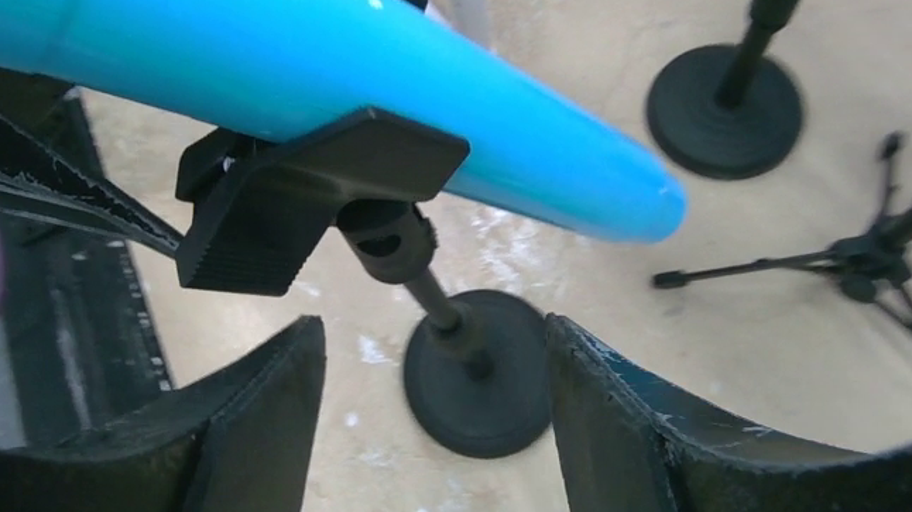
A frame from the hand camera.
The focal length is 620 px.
### Tell me which way, left or right, the TCP should go for the tripod @ (863, 263).
Right.

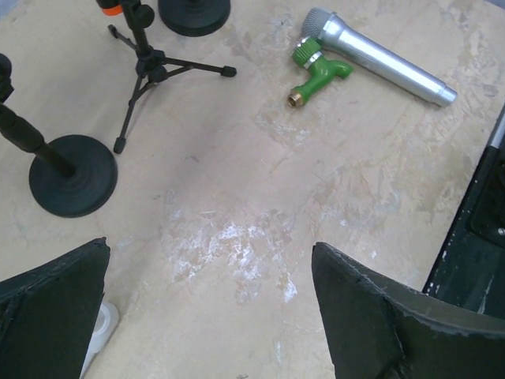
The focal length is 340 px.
### Tell me which way, left or right, the TCP should go for the tripod @ (152, 71).
Left.

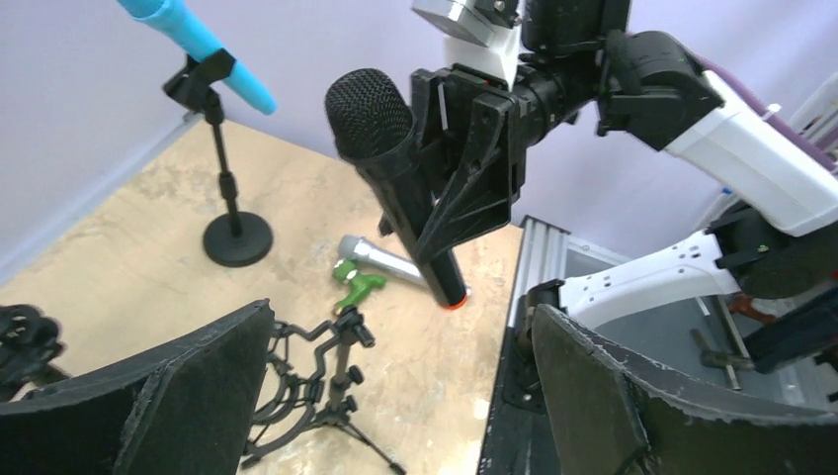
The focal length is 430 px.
### Tell me which way, left or right, the TCP should go for the black microphone.
Left.

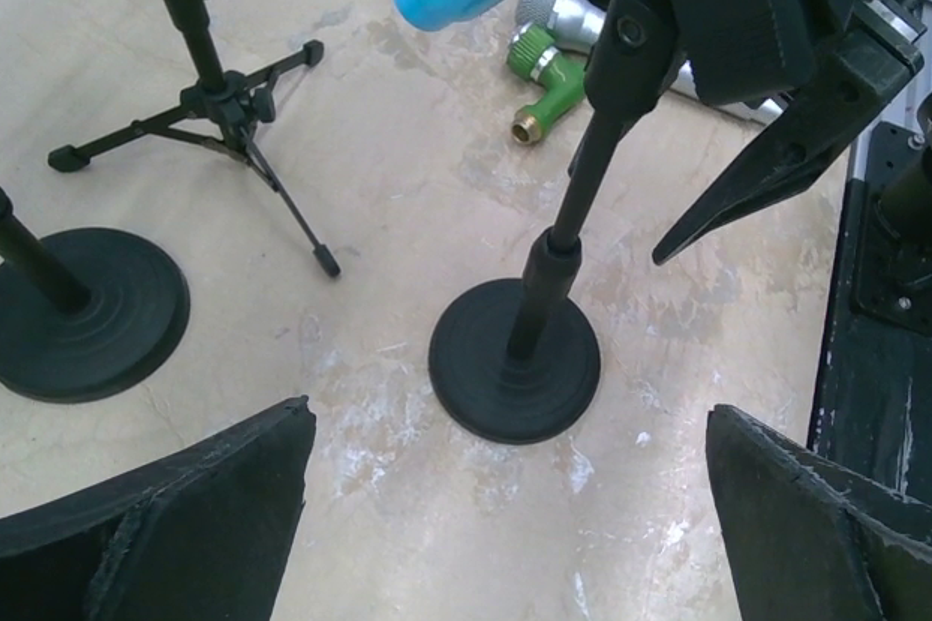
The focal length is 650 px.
### Tell me which way, left or right, the TCP should go for the tripod @ (228, 99).
Left.

